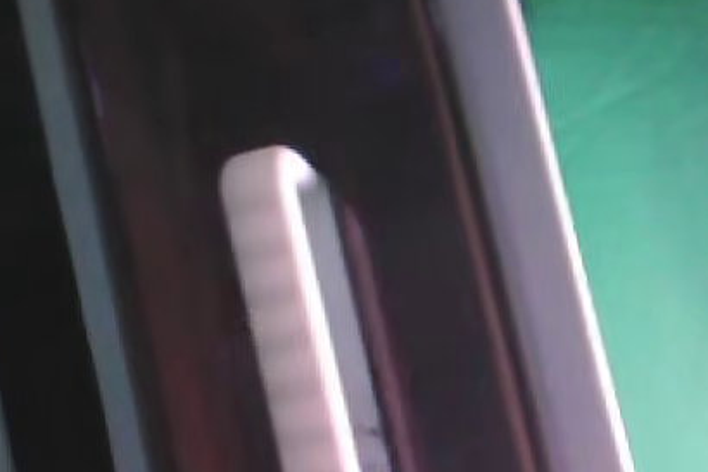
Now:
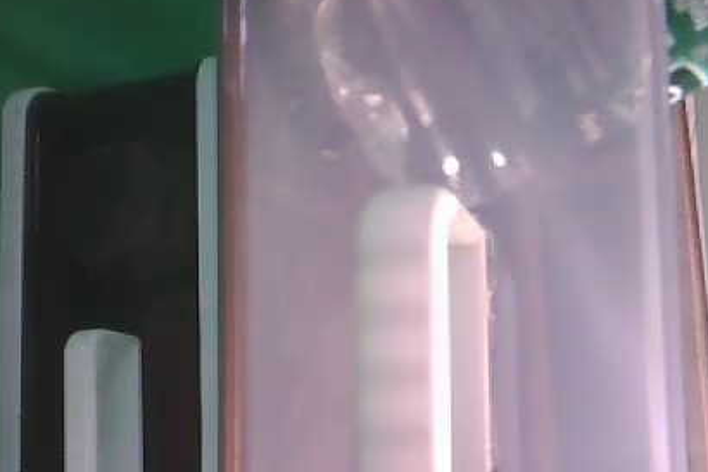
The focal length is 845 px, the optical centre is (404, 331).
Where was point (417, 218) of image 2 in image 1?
moved
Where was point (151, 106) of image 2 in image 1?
out of view
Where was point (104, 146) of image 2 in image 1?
out of view
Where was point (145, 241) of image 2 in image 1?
out of view
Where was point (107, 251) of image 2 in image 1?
out of view
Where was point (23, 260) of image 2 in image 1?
out of view
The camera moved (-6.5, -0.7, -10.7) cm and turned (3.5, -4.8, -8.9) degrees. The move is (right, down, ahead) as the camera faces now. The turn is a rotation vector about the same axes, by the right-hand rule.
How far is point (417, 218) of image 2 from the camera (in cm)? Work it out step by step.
Match in image 1: it moved, so can't triangulate
Depth by eye ≈ 11.3 cm
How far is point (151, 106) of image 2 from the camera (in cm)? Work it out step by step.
Match in image 1: out of view, so can't triangulate
Depth by eye ≈ 35.2 cm
